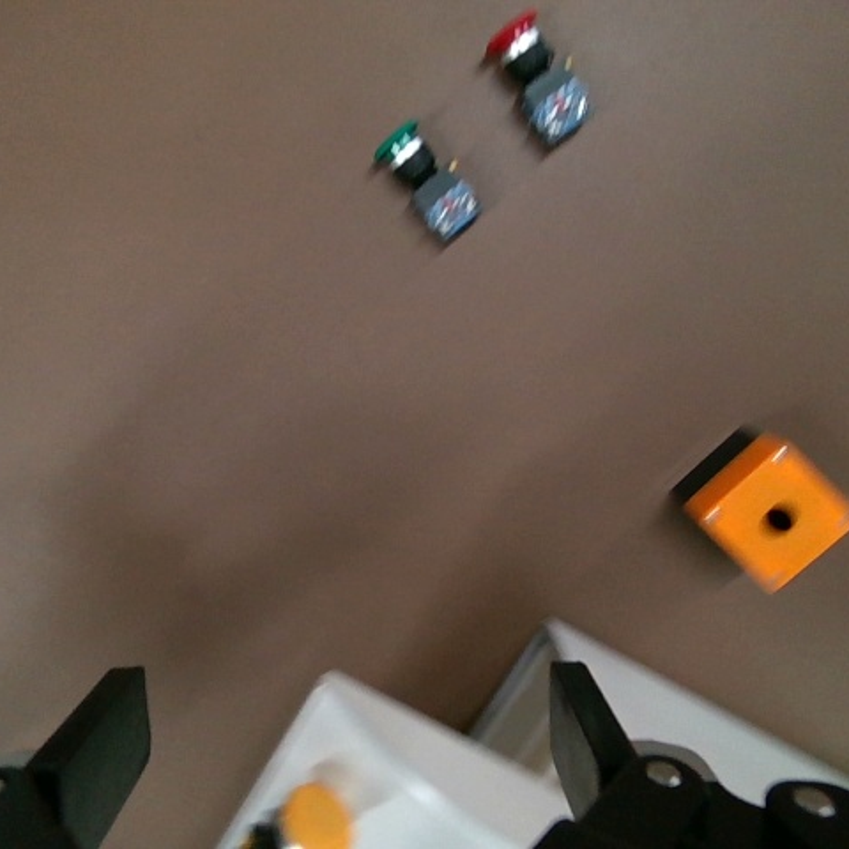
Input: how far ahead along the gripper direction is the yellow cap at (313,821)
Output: 12.2 centimeters
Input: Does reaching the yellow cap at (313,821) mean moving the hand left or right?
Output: left
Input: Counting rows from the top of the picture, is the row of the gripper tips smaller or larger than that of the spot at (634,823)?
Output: smaller
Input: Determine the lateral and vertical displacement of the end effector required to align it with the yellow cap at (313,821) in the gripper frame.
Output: 2.4 centimeters to the left, 12.9 centimeters down
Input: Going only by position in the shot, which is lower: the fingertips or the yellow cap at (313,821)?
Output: the yellow cap at (313,821)
